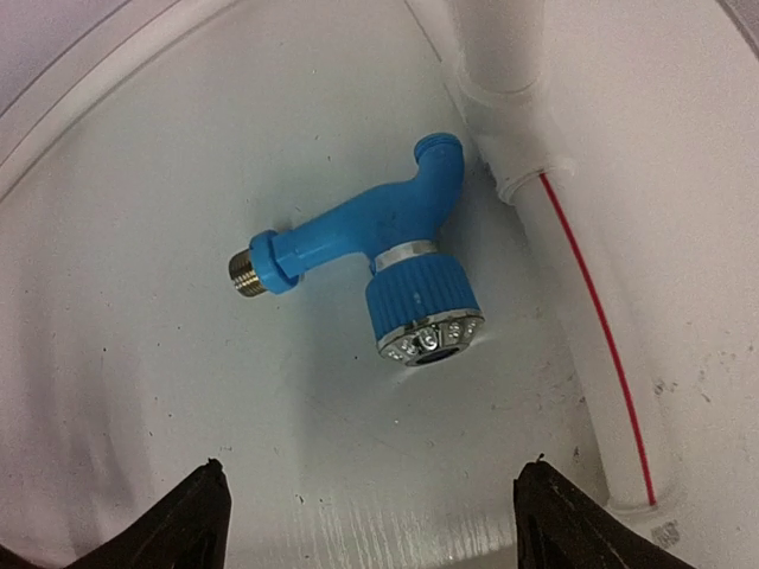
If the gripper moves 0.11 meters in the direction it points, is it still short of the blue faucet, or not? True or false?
False.

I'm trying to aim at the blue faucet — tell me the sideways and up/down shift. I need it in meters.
I'd say 0.02 meters right and 0.02 meters up.

